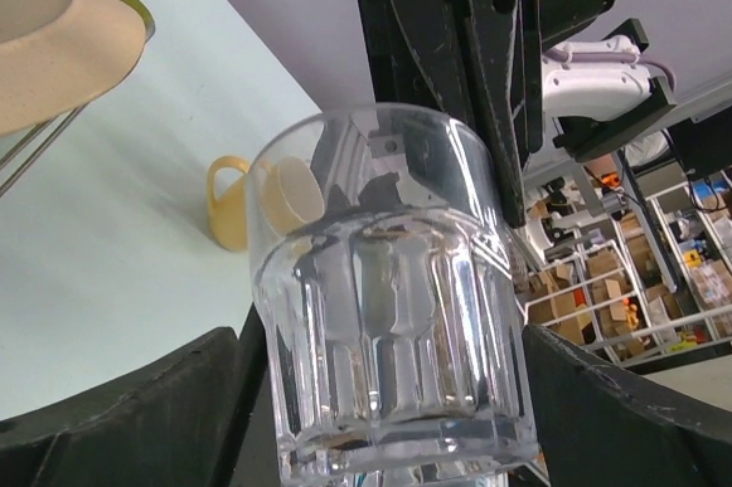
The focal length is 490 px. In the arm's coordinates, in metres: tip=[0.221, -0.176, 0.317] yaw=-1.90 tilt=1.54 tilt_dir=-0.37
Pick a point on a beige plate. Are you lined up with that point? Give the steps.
Beige plate: pixel (57, 42)
Spot straight below the gripper: (374, 329)
Gap right in the picture ≈ -0.102 m
Gap up in the picture ≈ 0.183 m
Picture right, in the arm's axes = (cos(yaw), sin(yaw)) = (cos(-1.90), sin(-1.90)) = (-0.323, -0.946)
Picture up, in the arm's axes = (-sin(yaw), cos(yaw)) = (0.946, -0.323)
Move = gap right × picture right + gap up × picture up = -0.102 × (-0.323, -0.946) + 0.183 × (0.946, -0.323) = (0.206, 0.037) m
Goal = tip + move = (0.221, -0.176) + (0.206, 0.037) = (0.427, -0.139) m
Length of the move = √(0.206² + 0.037²) = 0.209 m
Lined up (within 0.02 m)? 0.209 ≥ 0.02, so no
